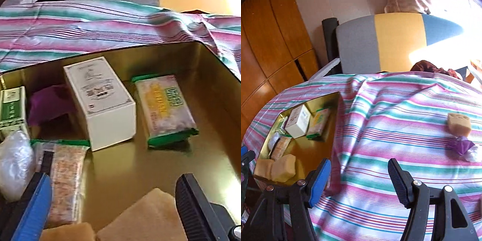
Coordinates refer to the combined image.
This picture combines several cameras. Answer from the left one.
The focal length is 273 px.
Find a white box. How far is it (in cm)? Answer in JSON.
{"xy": [100, 102], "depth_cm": 27.2}
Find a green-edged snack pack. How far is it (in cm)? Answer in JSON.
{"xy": [164, 108], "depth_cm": 30.8}
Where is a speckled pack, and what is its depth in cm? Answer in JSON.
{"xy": [65, 187], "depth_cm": 22.9}
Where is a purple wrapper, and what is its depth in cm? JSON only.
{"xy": [50, 102], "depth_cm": 30.7}
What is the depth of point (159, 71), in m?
0.379
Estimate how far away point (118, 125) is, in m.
0.280
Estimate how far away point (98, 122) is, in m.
0.266
